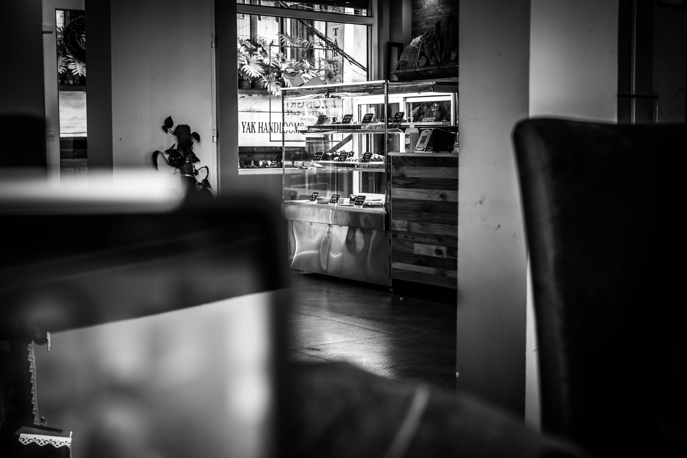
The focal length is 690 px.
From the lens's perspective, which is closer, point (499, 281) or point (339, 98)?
point (499, 281)

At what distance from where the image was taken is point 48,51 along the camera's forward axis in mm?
5344

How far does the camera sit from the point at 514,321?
2.65m

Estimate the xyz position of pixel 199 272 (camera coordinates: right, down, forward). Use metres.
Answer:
(-0.12, 0.04, 0.56)

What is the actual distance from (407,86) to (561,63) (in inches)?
162

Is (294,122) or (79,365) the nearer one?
(79,365)

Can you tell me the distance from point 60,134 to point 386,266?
4585mm

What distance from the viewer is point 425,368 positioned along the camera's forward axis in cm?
379

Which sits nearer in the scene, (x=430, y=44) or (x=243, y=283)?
(x=243, y=283)

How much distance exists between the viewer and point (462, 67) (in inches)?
111

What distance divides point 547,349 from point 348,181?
5989mm

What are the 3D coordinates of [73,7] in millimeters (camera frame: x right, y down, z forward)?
(-2643, -2175, 6789)

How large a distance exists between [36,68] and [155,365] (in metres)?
4.44

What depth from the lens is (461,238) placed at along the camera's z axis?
2.82 metres

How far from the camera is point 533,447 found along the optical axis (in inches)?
19.8

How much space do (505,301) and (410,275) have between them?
3260 millimetres

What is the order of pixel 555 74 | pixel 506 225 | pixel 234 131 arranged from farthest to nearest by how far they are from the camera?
pixel 234 131, pixel 506 225, pixel 555 74

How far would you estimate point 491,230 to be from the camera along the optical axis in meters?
2.69

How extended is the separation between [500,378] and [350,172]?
14.8 feet

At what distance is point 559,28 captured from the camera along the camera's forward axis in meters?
2.17

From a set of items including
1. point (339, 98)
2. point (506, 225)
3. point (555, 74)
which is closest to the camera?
point (555, 74)

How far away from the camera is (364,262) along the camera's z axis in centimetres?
642

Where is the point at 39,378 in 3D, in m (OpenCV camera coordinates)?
(-0.25, 0.12, 0.56)
